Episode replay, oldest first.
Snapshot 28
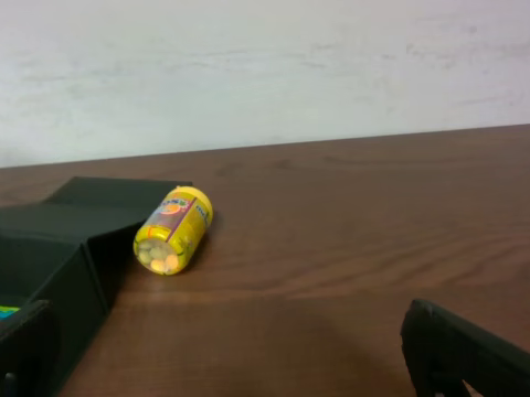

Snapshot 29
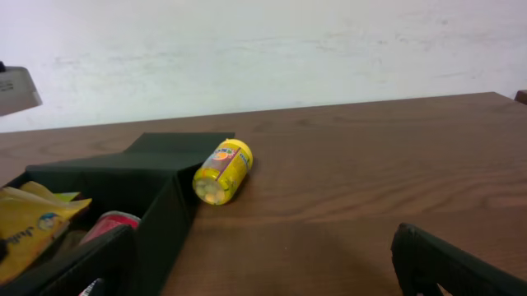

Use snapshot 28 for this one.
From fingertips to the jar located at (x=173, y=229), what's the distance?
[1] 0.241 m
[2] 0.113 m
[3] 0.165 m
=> [1] 0.241 m
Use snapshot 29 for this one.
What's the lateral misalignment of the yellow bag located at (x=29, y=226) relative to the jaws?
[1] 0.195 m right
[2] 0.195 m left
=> [2] 0.195 m left
